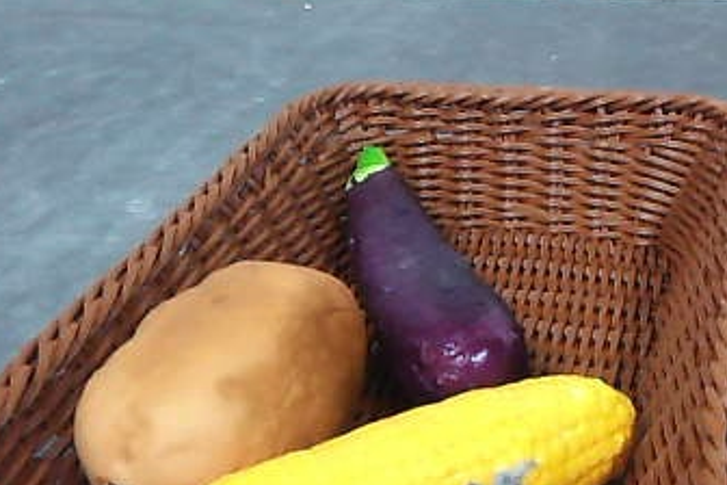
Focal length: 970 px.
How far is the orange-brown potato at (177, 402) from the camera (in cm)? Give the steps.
True size ≈ 8.3 cm
Edges: (76, 454), (360, 310)
Size in the image = √((360 - 76)² + (454 - 310)²) = 318 px
Depth = focal length × true size / size in the image = 970 × 8.3 / 318 = 25.3 cm
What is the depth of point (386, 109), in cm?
40.6
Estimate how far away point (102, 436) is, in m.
0.241
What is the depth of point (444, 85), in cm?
40.7
